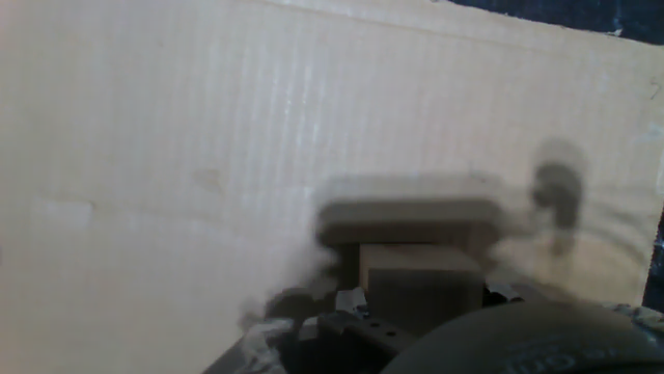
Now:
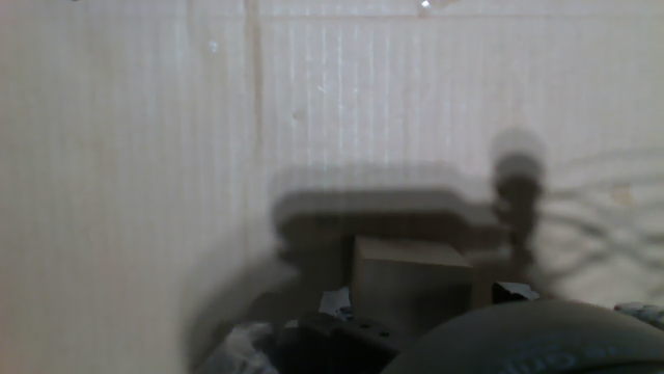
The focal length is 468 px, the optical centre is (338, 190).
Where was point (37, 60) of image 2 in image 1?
out of view
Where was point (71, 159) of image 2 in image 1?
out of view
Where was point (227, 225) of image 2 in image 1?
out of view
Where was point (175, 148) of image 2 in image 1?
out of view
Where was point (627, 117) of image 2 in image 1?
[223, 101]
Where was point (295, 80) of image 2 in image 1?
out of view
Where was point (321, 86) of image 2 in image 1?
out of view
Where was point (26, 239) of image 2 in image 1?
out of view
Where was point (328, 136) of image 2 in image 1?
out of view
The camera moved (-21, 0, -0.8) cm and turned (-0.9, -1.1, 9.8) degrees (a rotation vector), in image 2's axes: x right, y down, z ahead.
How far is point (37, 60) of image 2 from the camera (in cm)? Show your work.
Same point in image 1: out of view, so can't triangulate
Depth by eye ≈ 22.7 cm
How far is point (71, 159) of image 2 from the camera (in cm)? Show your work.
Same point in image 1: out of view, so can't triangulate
Depth by eye ≈ 23.3 cm
